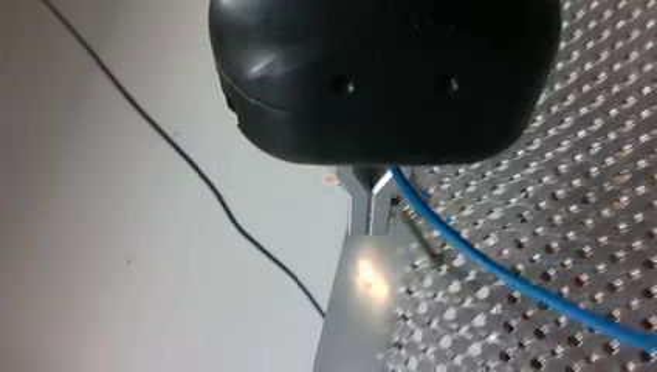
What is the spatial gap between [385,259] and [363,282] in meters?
0.025

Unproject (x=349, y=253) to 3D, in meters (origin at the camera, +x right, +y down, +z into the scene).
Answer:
(0.013, 0.043, 0.379)

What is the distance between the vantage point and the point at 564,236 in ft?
1.079

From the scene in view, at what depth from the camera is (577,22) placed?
1.255 ft

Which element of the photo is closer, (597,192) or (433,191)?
(597,192)

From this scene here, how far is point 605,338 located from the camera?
0.300 metres

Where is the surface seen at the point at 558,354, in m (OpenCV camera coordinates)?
(0.145, 0.099, 0.305)

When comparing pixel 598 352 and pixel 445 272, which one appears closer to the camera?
pixel 598 352

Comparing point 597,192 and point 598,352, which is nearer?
point 598,352

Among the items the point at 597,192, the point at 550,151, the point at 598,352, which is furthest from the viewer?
the point at 550,151

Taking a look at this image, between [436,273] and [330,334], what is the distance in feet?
0.303

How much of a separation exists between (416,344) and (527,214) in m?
0.124

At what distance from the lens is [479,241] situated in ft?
1.139

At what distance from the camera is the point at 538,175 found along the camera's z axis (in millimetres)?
349

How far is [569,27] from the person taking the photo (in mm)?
383

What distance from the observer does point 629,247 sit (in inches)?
12.37

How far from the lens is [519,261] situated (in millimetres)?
333

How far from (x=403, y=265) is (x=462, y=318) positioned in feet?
0.187

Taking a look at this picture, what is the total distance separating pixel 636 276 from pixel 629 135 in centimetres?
10.2

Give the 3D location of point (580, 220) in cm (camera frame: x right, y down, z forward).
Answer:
(17.1, 1.4, 32.9)

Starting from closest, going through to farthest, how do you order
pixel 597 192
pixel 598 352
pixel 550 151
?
pixel 598 352 → pixel 597 192 → pixel 550 151

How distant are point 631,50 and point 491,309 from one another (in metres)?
0.225

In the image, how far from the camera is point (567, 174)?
13.49 inches
